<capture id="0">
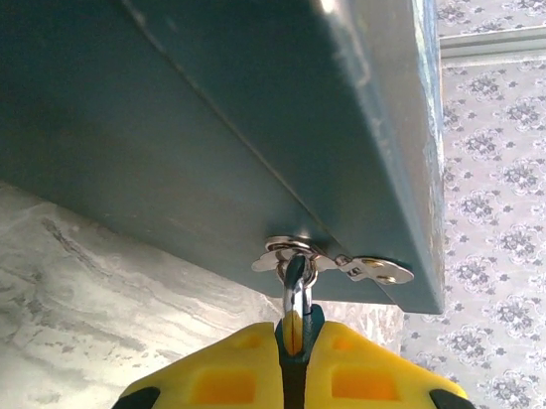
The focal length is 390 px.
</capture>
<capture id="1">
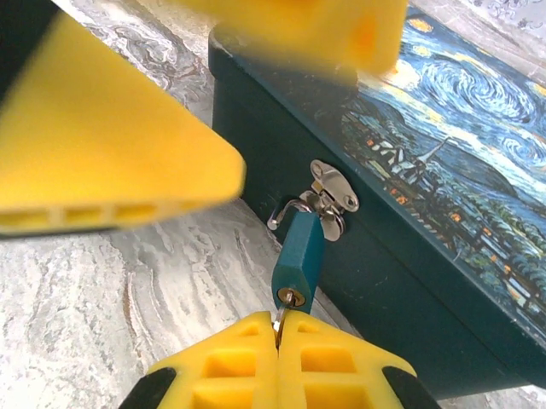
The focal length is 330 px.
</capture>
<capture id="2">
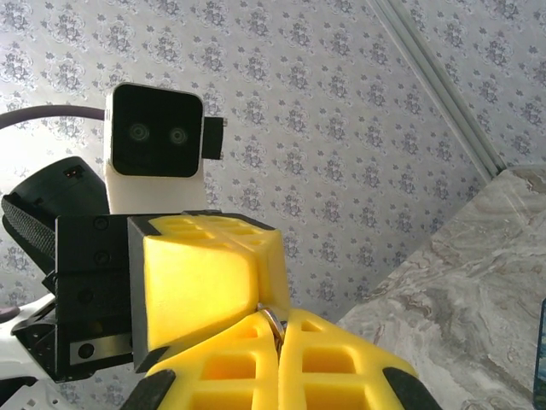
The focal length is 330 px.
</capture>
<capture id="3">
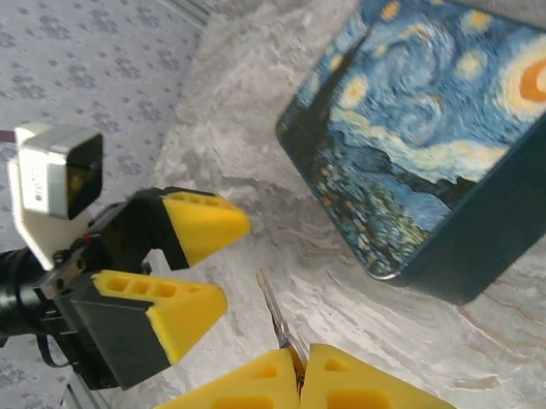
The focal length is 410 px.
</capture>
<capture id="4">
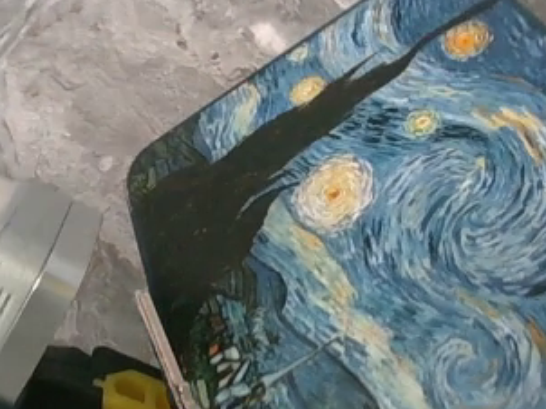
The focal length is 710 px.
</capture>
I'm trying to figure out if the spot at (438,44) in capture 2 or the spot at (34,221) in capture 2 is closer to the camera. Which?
Going with the spot at (34,221) in capture 2.
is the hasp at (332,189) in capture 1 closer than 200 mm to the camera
yes
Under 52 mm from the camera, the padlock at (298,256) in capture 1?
no
